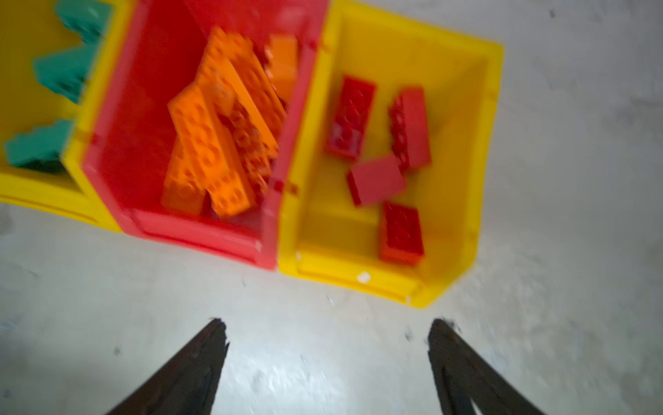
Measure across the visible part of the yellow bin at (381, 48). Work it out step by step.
Actual size: about 11.8 cm
Edges: (299, 133), (483, 179)
Size in the image = sqrt((483 - 299)^2 + (179 - 133)^2) = 190 px
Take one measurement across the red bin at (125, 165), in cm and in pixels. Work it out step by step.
Actual size: about 11.8 cm
Edges: (106, 96), (297, 134)
Size in the image = sqrt((297 - 106)^2 + (134 - 96)^2) = 195 px
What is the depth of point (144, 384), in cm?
6.4
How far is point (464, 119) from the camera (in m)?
0.167
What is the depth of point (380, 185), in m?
0.187
